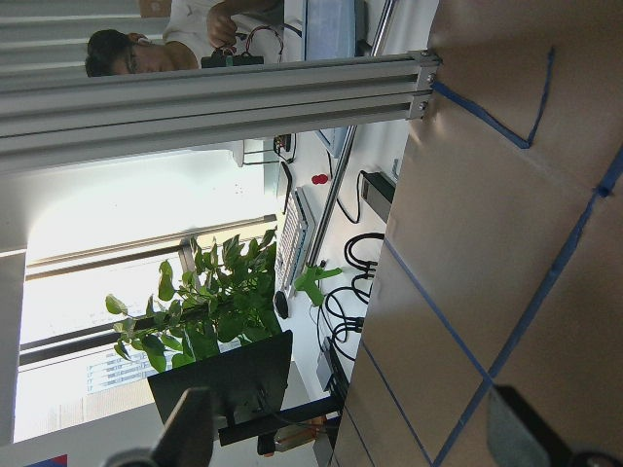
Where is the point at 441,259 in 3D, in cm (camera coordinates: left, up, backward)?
(-14.6, -3.3, -52.8)

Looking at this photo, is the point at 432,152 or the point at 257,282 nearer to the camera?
the point at 432,152

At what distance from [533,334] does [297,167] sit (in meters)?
0.82

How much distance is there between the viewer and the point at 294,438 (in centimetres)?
130.6

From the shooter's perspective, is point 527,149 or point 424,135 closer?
point 527,149

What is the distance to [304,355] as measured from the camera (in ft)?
4.78

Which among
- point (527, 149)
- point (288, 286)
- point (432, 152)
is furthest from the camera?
point (288, 286)

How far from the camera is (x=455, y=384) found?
1.824ft

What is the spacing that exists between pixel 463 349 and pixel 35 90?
0.49 meters

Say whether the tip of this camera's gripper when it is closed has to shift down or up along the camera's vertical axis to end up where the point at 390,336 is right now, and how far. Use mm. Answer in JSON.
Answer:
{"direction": "down", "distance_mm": 103}

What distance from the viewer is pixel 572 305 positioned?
1.212 ft

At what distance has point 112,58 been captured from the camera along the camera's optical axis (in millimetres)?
1223

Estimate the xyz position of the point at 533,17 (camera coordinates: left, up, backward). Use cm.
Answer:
(-16.9, 16.6, -34.9)

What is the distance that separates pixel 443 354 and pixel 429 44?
0.36 m

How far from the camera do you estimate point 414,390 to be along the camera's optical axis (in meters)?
0.66

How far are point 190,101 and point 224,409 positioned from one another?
899mm

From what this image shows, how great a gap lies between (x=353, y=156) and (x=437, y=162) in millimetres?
355

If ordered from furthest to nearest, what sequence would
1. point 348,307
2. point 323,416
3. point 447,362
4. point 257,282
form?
point 257,282 → point 323,416 → point 348,307 → point 447,362

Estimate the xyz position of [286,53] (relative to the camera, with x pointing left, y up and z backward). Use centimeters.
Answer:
(7.2, 42.1, -107.0)

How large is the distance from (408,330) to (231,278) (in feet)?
7.84

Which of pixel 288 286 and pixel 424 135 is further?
pixel 288 286

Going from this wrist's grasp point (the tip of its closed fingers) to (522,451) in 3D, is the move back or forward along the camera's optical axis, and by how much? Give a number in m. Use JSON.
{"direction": "back", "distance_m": 0.039}

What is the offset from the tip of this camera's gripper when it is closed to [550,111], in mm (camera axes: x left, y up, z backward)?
(-173, 154, -193)

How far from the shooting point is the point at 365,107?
0.45m

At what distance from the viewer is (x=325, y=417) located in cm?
122.7

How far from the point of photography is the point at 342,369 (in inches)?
44.64

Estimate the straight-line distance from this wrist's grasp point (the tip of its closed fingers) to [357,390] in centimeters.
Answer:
77.4
